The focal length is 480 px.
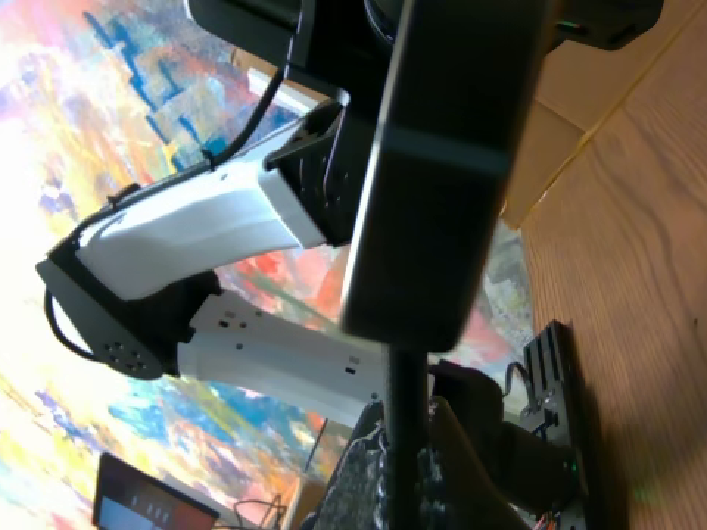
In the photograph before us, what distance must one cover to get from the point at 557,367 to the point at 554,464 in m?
0.143

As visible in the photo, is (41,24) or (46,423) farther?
(46,423)

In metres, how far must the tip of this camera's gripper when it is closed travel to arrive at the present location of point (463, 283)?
0.051

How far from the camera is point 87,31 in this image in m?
0.901

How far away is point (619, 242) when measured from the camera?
0.546 metres

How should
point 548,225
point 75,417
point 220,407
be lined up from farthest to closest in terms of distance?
1. point 75,417
2. point 220,407
3. point 548,225

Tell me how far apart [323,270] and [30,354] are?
96.5 cm

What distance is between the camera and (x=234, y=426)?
4.824 ft

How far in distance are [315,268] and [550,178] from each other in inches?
21.03

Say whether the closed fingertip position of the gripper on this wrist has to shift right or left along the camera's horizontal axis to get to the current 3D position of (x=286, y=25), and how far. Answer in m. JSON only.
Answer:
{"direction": "left", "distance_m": 0.035}

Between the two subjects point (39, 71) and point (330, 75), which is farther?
point (39, 71)

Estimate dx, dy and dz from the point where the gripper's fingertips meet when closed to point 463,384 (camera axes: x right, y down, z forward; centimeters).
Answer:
(8.2, 6.3, 28.8)

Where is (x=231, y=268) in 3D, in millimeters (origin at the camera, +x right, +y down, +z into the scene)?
(-279, 8, 1141)

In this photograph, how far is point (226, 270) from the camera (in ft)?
3.765

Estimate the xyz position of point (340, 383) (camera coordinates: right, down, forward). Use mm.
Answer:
(-9, 90, 366)

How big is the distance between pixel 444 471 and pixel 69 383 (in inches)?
67.20

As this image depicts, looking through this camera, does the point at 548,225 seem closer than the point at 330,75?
No

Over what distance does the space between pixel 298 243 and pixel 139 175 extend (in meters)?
0.899

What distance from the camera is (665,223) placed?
0.482m

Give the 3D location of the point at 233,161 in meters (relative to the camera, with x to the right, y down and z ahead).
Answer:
(-0.064, -0.056, 0.265)

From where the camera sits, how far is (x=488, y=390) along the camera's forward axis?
389mm

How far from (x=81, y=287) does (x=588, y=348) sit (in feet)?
1.561

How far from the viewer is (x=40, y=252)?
3.989ft

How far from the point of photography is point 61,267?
12.83 inches

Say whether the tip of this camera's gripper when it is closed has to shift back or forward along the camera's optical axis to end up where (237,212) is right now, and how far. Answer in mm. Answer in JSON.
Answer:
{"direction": "forward", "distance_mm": 170}

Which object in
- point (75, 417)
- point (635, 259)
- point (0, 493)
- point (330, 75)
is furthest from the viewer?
point (0, 493)

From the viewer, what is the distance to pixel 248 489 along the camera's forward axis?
5.353 feet
